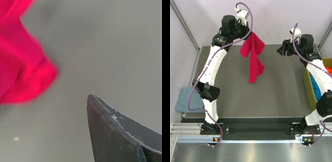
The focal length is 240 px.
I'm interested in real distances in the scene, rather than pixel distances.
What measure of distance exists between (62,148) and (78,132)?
0.130 ft

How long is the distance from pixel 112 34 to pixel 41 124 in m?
0.21

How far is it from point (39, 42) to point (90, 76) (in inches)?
4.81

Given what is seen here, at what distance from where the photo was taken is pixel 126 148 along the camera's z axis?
0.284 ft

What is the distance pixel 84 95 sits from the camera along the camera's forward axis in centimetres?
42.9

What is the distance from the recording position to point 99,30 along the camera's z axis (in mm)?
461

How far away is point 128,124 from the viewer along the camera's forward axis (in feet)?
0.34

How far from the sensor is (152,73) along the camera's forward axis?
16.79 inches

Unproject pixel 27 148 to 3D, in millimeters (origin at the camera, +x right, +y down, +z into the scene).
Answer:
(-94, 120, 413)

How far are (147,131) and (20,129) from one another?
14.17 inches

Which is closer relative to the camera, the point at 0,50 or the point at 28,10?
the point at 0,50

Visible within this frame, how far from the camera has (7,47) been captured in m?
0.33

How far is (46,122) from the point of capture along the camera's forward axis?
16.64 inches

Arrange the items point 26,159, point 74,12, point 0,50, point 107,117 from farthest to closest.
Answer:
point 74,12 → point 26,159 → point 0,50 → point 107,117

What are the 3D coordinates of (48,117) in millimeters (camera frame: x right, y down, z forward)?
(-60, 65, 425)

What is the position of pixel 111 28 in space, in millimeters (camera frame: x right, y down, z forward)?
(57, -100, 459)

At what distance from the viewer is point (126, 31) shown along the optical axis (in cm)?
45.4

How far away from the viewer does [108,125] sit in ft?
0.35

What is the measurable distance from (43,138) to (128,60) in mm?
205

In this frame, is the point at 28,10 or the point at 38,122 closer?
the point at 38,122

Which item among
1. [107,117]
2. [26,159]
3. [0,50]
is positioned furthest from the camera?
[26,159]

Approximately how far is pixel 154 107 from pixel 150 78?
5.0cm

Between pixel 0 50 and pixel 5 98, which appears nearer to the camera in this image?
pixel 0 50
